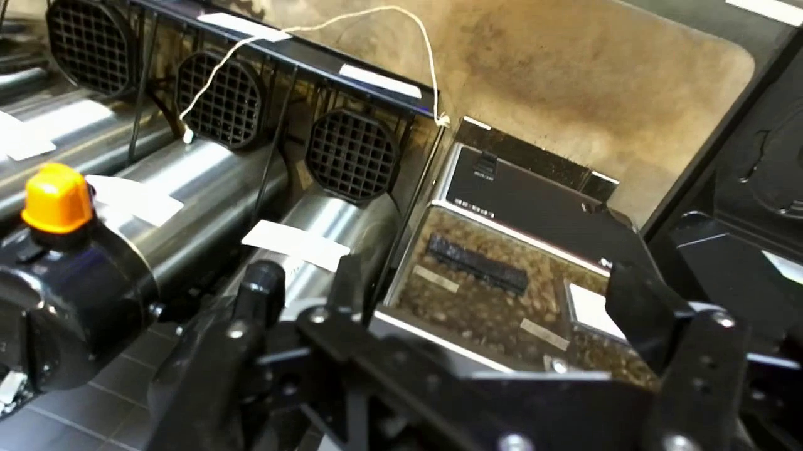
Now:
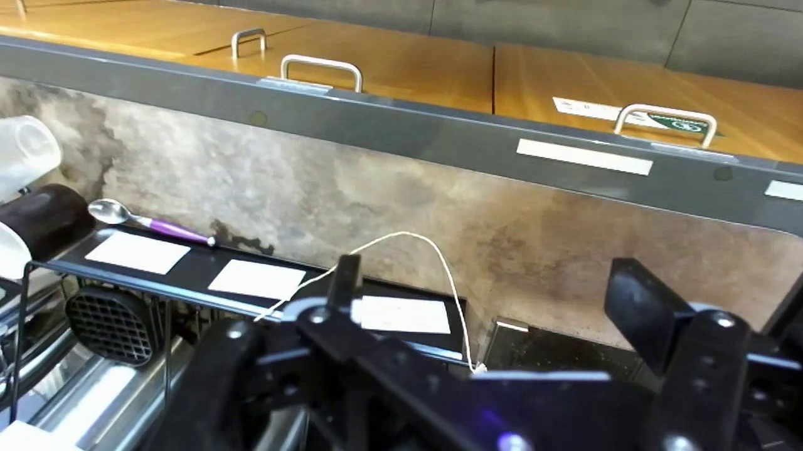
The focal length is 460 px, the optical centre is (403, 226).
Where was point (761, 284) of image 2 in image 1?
[705, 101]
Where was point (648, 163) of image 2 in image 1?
out of view
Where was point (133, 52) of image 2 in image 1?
out of view
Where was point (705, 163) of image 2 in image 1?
out of view
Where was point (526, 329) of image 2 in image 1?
[488, 128]
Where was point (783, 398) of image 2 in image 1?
on the gripper
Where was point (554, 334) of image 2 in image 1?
[514, 140]
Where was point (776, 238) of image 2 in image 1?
[727, 51]
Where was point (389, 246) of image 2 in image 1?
[378, 22]
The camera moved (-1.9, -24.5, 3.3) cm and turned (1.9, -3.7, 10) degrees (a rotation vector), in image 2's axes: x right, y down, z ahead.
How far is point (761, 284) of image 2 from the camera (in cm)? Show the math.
In image 1: (705, 101)
Lens distortion: small
Corrected for the turn = (705, 101) rotated by (-1.9, 3.7, -10) degrees = (719, 57)
Disparity in y = 57 - 284 = -227 px
Pixels from centre = 57 - 226 = -169 px
Depth = (focal length * move down - pixels from centre * move ahead) / disparity = (460 * (-24.5) - (-169) * 3.3) / (-227) = (-11270 - (-557.7)) / (-227) = -10712.3 / (-227) = 47.2 cm
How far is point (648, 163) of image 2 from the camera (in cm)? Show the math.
In image 1: out of view, so can't triangulate
Estimated depth ~ 44.1 cm
